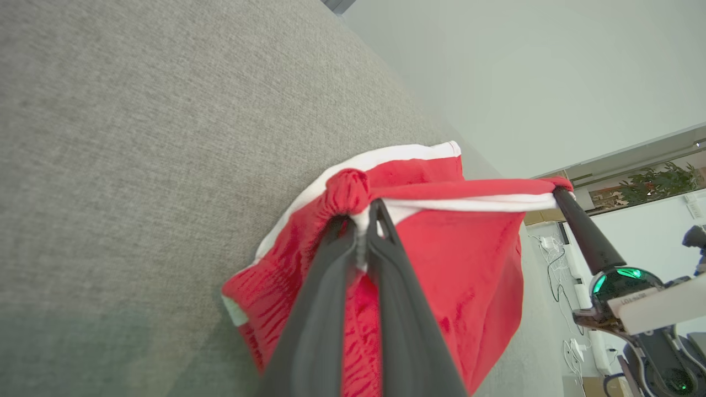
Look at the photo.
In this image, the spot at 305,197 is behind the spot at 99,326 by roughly 65 millimeters.
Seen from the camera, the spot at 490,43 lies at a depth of 581 millimeters.
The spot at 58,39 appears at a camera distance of 90 millimeters.
